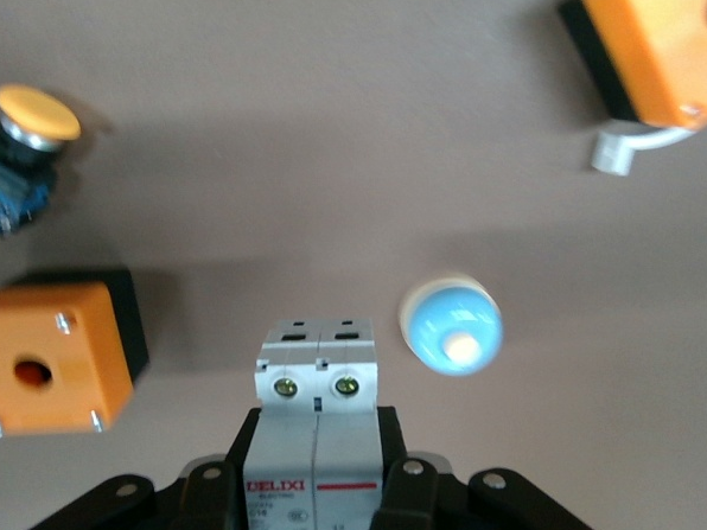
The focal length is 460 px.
- 0.8m: is the point at (638, 509) farther than that from the camera? Write 1 for yes and 0 for no.
= 0
- Does the point at (203, 470) lie beyond 0.15m of the camera? Write 1 for yes and 0 for no.
= 0
- depth from camera for the point at (295, 380)
Measure in m. Number only.
= 0.142
- Which lies at a shorter distance from the camera: the point at (30, 82) or the point at (649, 428)?
= point at (30, 82)
- The point at (211, 415) — depth, in m? Number only.
= 0.344
- Find the distance between the point at (8, 179) and the camera. Measure in m. Number only.
= 0.245
- Measure the point at (649, 428) to the point at (30, 82), straight line. Measure in m. Number only.
= 0.487
